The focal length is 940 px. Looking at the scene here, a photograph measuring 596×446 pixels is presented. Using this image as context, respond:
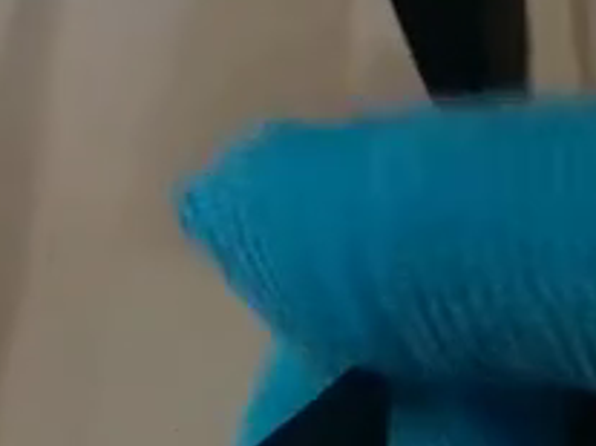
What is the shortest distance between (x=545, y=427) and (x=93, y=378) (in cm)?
9.6

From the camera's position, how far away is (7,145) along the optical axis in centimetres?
22.1

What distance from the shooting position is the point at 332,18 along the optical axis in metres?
0.205

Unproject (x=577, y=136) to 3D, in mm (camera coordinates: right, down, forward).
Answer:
(27, -8, 89)

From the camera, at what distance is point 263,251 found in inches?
3.80

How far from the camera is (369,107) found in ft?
0.610

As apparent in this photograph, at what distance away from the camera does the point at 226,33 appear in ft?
0.707

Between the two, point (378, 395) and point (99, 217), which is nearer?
point (378, 395)

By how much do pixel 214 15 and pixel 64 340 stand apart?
84mm

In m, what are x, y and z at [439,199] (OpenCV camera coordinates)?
(0.014, -0.002, 0.089)

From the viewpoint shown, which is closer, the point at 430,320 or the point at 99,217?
the point at 430,320

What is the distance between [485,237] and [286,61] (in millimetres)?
123

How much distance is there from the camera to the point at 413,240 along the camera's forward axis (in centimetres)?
8.9

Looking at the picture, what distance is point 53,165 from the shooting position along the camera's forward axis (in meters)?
0.211

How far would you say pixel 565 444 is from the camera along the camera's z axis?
105mm

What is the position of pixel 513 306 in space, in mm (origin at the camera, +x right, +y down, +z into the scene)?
(20, 8, 86)

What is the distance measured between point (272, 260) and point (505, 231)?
24 millimetres

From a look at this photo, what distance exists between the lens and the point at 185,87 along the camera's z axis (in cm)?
21.0

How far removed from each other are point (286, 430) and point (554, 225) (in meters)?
0.031

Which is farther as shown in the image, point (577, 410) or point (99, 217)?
point (99, 217)

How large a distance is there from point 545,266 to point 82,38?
174 millimetres
